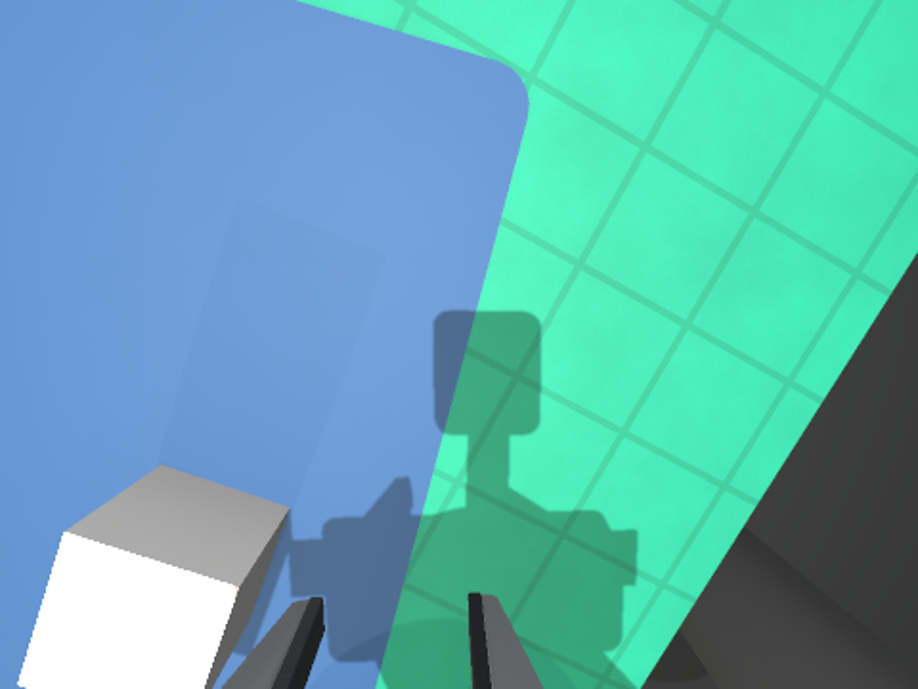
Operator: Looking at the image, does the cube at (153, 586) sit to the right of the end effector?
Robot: no
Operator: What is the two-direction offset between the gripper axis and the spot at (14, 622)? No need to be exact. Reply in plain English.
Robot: I'd say 7 inches to the left and 4 inches down.
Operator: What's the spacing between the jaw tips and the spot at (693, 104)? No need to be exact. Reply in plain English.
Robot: Distance is 8 inches.
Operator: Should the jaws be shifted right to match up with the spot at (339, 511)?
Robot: no
